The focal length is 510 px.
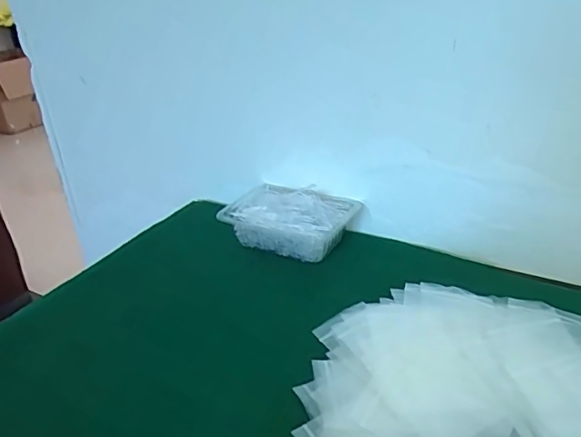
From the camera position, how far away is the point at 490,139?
676mm

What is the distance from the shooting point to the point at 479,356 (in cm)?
49.2

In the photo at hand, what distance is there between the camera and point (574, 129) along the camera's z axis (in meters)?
0.634

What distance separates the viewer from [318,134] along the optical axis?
2.561 feet

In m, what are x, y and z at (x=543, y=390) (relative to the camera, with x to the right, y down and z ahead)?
(0.227, 0.154, 0.463)

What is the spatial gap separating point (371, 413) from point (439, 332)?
115 mm

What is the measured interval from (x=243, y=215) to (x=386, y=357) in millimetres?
315

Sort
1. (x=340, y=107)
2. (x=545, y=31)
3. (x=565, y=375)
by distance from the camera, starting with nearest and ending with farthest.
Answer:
1. (x=565, y=375)
2. (x=545, y=31)
3. (x=340, y=107)

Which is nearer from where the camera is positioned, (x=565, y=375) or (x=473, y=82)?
(x=565, y=375)

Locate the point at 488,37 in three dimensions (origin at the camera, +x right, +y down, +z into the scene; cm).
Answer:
(25.2, -22.9, 65.3)

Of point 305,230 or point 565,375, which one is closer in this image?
point 565,375

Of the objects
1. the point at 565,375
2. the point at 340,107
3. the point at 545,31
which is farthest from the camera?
the point at 340,107

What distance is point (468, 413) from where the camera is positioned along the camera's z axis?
0.449 m

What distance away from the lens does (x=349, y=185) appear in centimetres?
75.8

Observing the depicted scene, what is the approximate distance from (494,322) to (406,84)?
0.346m

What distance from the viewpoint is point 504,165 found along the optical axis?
675 millimetres

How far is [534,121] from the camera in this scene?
654mm

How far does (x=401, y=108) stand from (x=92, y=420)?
565 millimetres

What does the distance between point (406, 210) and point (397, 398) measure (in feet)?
1.060

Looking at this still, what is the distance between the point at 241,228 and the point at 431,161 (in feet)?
0.906

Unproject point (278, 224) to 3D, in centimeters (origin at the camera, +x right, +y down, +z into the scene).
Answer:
(-1.7, 0.8, 69.6)

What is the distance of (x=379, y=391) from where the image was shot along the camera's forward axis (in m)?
0.464

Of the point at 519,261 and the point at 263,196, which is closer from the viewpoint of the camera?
the point at 519,261
